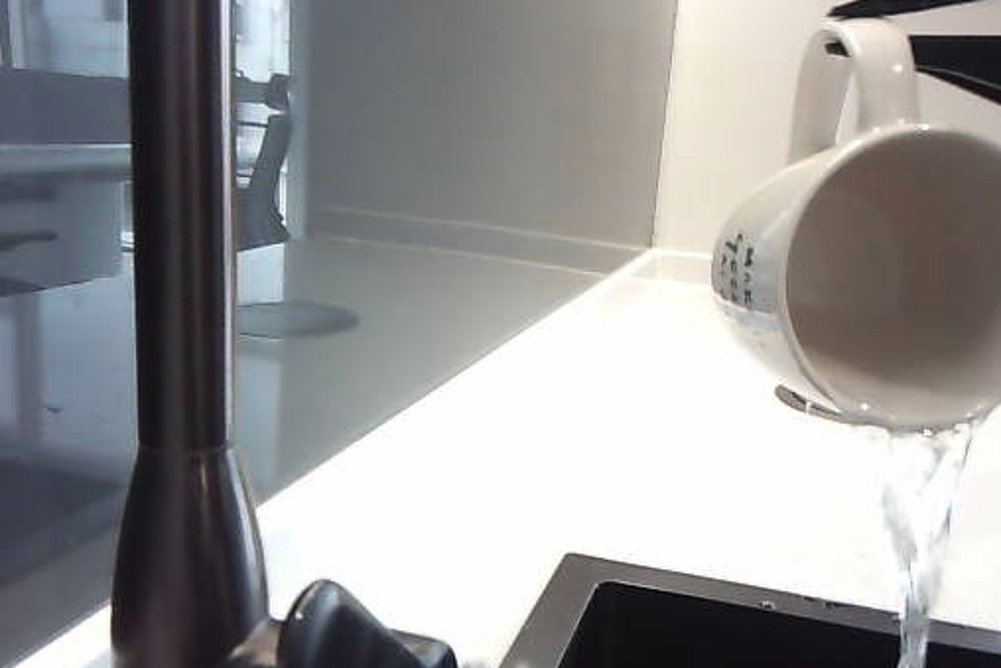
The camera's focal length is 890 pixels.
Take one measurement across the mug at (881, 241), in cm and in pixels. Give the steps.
Physical span ≈ 9.4 cm
Edges: (758, 352), (991, 142)
Span in pixels = √((991 - 758)² + (352 - 142)²) = 314 px
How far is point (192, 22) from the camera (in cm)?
21.3
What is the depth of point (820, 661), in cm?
45.2
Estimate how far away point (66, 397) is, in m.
0.312
